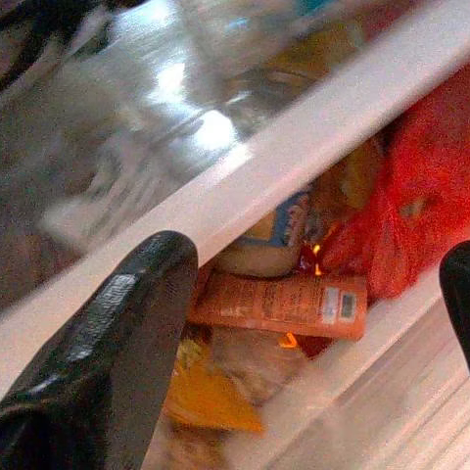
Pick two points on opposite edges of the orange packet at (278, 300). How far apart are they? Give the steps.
Real span ≈ 3.9 cm
Endpoints: (276, 331), (280, 277)
Span in the image = √((280 - 276)² + (331 - 277)²) = 54 px
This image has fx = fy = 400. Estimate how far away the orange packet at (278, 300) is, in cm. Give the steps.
Depth = focal length × real span / span in the image = 400 × 3.9 / 54 = 28.9 cm
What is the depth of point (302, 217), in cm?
28.1
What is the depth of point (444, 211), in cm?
27.1
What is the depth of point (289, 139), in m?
0.142
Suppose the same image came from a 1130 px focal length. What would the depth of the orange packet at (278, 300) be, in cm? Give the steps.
Depth = focal length × real span / span in the image = 1130 × 3.9 / 54 = 81.6 cm
